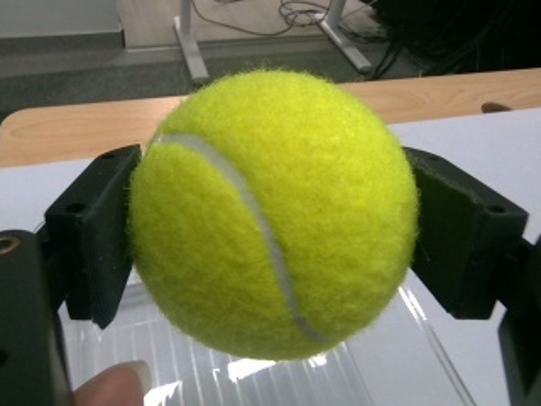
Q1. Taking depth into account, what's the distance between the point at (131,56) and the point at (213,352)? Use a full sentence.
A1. Measured point to point, the point at (131,56) and the point at (213,352) are 1.60 meters apart.

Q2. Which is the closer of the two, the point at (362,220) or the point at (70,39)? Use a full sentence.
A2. Of the point at (362,220) and the point at (70,39), nearest the camera position is the point at (362,220).

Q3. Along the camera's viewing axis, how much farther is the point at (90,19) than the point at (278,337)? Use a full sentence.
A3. The distance from the camera to the point at (90,19) minus the distance to the point at (278,337) comes out to 1.35 meters.

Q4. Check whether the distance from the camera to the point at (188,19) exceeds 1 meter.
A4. yes

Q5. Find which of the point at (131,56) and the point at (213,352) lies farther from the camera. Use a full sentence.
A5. Between the point at (131,56) and the point at (213,352), the one lying at greater depth is the point at (131,56).

